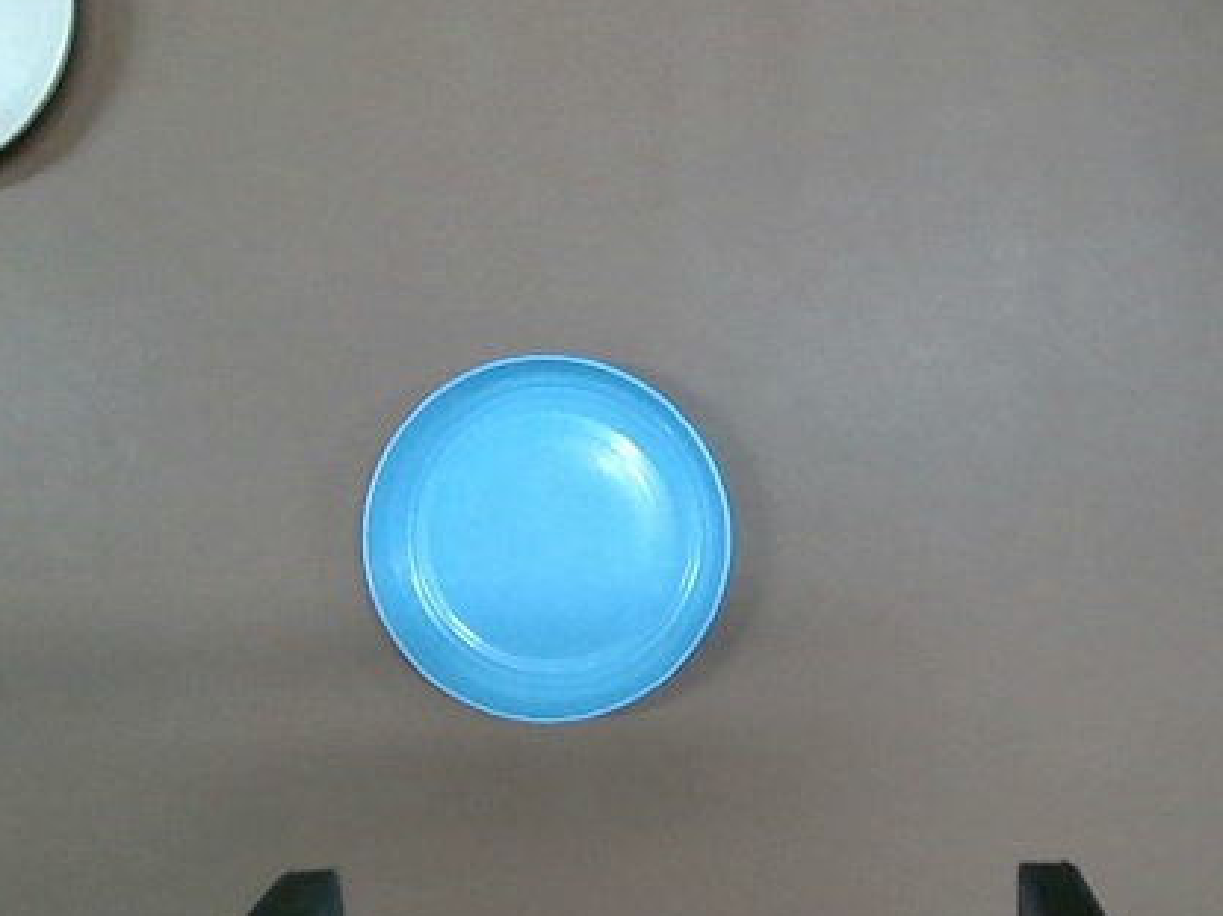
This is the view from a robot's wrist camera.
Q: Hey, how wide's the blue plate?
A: 7.7 inches
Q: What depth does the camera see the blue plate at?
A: 24.8 inches
